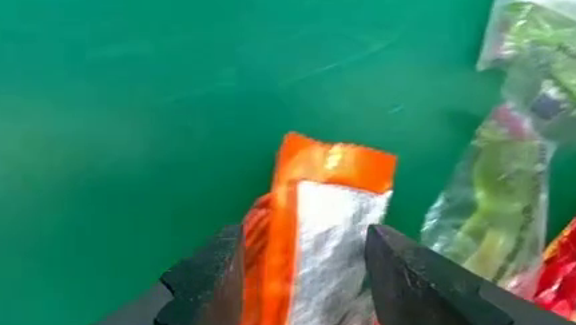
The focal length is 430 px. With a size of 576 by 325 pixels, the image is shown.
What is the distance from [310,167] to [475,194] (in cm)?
4.7

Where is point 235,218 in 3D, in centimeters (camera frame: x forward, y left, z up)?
(11.8, 1.4, -1.5)

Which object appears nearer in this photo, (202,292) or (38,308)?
(202,292)

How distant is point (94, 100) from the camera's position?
112 millimetres

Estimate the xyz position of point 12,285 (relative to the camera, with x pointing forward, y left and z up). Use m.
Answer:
(0.114, 0.074, -0.033)

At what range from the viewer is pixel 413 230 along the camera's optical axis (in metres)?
0.12

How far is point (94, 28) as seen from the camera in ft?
0.36

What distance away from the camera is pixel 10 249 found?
11.3 cm

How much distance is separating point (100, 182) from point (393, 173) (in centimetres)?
7.7

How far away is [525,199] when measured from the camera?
0.11 m

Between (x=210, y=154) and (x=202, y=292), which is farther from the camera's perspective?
(x=210, y=154)

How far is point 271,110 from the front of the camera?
11.6cm

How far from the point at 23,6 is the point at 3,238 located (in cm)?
6.1

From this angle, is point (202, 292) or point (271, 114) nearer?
point (202, 292)

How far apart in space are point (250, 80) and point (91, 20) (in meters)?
0.04

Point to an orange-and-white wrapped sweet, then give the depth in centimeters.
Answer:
(310, 276), 10.7 centimeters

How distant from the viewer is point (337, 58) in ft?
0.38

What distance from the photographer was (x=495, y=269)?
11.2cm
